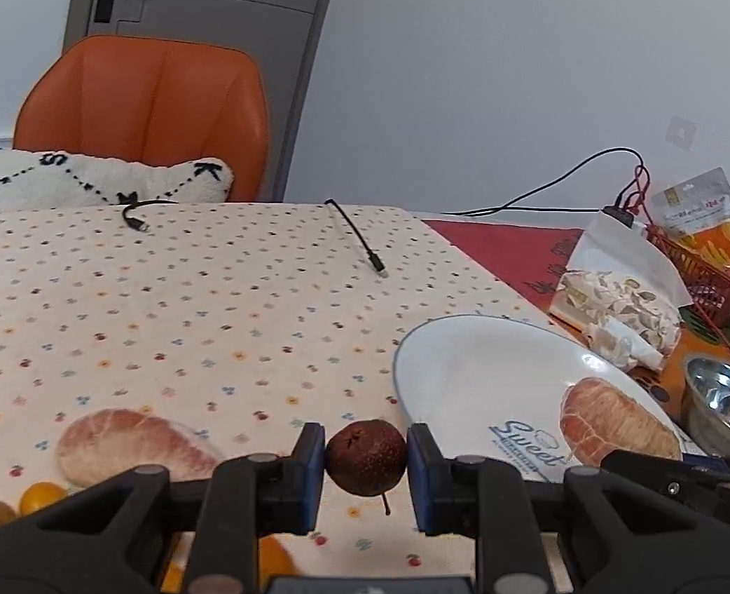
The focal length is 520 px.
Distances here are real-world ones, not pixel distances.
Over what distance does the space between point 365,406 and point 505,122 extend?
97.0 cm

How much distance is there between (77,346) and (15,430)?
3.21 inches

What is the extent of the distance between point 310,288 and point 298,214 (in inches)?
7.22

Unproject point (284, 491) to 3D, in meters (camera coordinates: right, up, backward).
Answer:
(-0.016, -0.039, -0.099)

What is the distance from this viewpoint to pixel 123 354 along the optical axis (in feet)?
0.977

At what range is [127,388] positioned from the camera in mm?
273

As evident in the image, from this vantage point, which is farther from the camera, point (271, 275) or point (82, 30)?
point (82, 30)

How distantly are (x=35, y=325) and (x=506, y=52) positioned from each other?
1114 millimetres

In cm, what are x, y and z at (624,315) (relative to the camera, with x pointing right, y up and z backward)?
(25.6, -1.7, -47.0)

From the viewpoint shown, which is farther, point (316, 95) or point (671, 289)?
point (316, 95)

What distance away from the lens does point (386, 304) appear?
444mm

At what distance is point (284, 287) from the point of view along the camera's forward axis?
16.58 inches

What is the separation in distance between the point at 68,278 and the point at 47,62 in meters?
1.351

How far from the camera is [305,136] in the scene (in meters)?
1.811

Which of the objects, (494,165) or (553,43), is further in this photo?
(494,165)

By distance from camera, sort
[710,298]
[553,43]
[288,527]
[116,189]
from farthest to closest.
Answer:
[553,43] → [116,189] → [710,298] → [288,527]

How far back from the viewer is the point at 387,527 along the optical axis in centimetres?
23.7

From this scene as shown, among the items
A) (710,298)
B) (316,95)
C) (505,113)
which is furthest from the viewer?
(316,95)

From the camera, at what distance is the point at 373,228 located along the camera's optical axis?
0.601 meters

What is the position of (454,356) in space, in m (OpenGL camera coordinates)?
(0.061, -0.040, -0.351)

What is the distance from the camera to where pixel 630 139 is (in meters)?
0.865

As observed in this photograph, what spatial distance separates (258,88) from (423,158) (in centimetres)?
59.7

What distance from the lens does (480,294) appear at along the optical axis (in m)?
0.513
